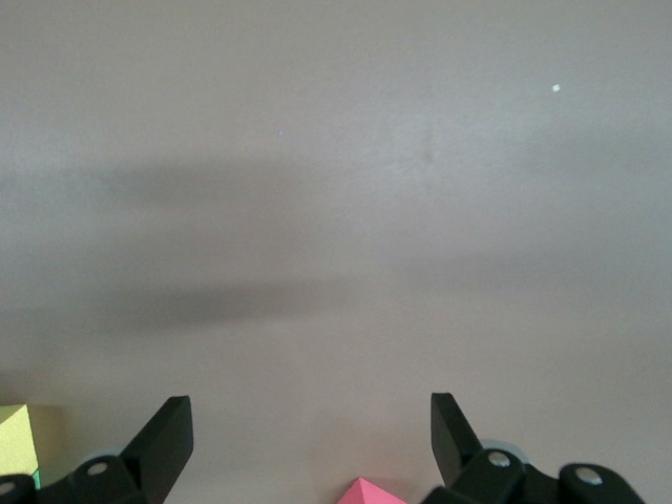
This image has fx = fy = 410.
- The yellow block, left or right of the fingertips, and how much (cm)?
- 24cm to the left.
- How far does the TCP still need to travel forward to reach the level of the yellow block (cm)?
- Approximately 15cm.
- What vertical offset, in the gripper frame, lies between the yellow block and the gripper's approach axis (cm)?
- 10cm down.
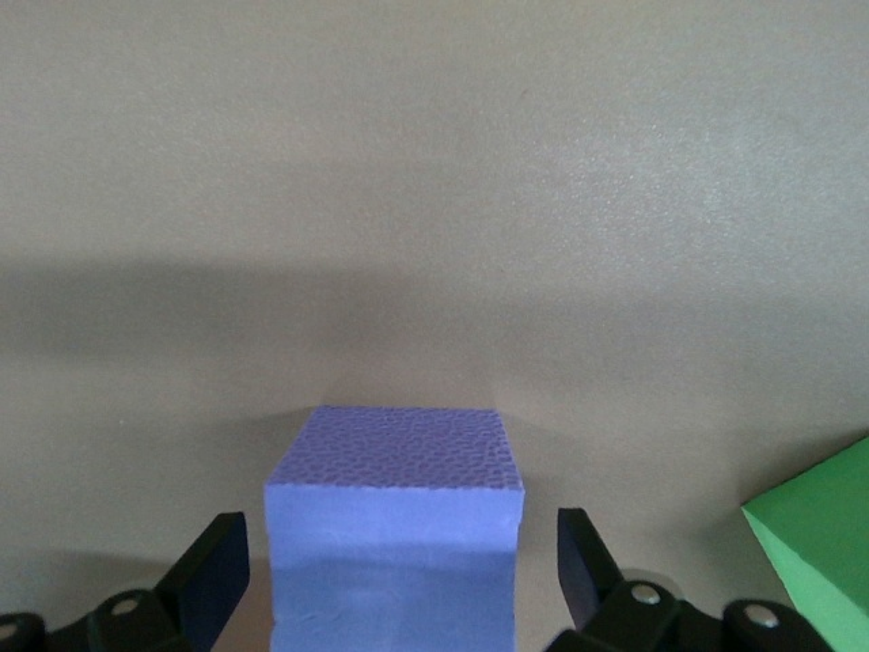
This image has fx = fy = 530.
- The green block seen at (809, 522), left or right of the fingertips, and how much (cm)?
- 13cm to the right.
- What vertical offset, in the gripper frame, lies between the purple block seen at (394, 503) and the gripper's approach axis (cm)?
- 3cm up.
